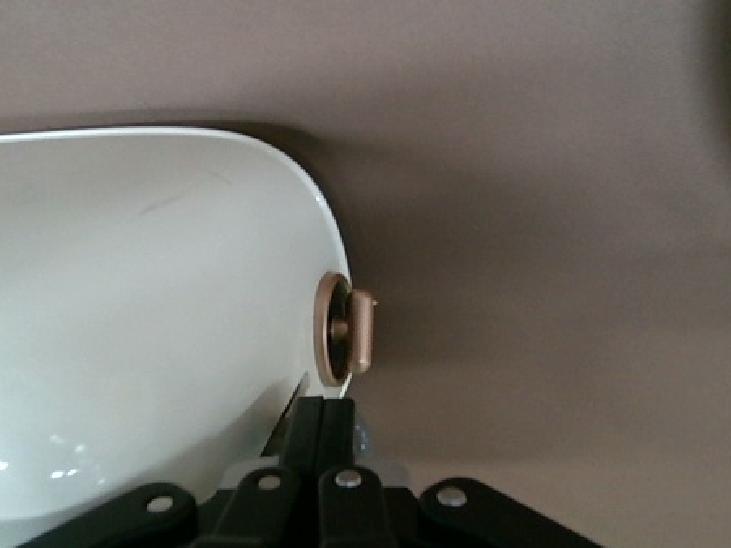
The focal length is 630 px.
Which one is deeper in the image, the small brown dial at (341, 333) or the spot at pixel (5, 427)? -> the small brown dial at (341, 333)
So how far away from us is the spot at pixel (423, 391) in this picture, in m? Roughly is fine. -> 0.27 metres
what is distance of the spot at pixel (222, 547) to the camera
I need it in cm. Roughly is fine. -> 9 centimetres
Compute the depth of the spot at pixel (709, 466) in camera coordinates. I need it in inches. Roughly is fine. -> 10 inches
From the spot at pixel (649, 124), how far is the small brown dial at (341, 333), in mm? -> 126 millimetres
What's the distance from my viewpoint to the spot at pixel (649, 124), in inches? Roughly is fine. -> 8 inches
